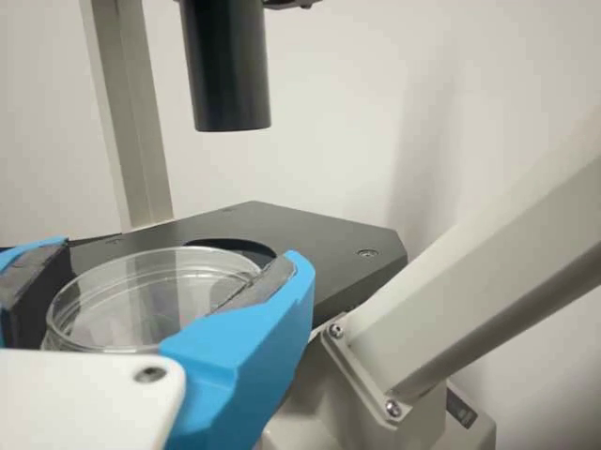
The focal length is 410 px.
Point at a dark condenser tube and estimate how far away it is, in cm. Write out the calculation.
Location: (223, 30)
Endpoints: (187, 66), (266, 61)
Apparent span = √((266 − 187)² + (66 − 61)²) = 79 px
Actual span ≈ 4.3 cm
Depth = focal length × actual span ÷ apparent span = 410 × 4.3 ÷ 79 = 22.3 cm
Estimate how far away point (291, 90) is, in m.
0.462
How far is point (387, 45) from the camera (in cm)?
37.2
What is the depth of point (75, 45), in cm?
83.7
